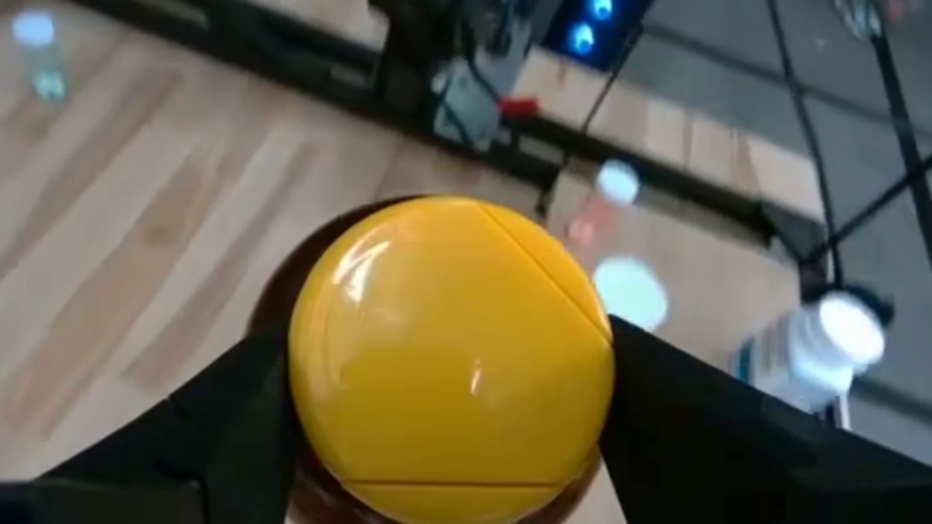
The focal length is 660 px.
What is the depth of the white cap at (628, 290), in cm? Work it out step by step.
Physical size ≈ 4.6 cm
Edges: (601, 263), (661, 323)
Apparent size = sqrt((661 - 601)^2 + (323 - 263)^2) = 85 px
Depth = focal length * physical size / apparent size = 660 * 4.6 / 85 = 35.7 cm
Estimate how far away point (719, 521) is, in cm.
7.1
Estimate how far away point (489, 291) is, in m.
0.09
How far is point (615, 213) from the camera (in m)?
0.43
